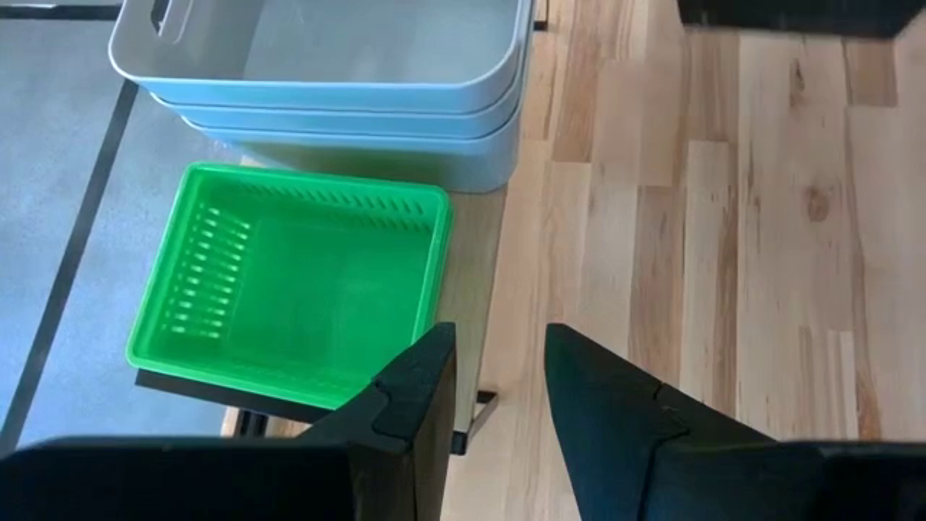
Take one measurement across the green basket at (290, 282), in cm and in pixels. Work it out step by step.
Actual size ≈ 11.8 cm
Edge pixels: (266, 395), (314, 174)
Apparent size = √((314 − 266)² + (395 − 174)²) = 226 px
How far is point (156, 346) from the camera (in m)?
0.25
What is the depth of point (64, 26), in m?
1.78
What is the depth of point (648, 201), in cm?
43.8
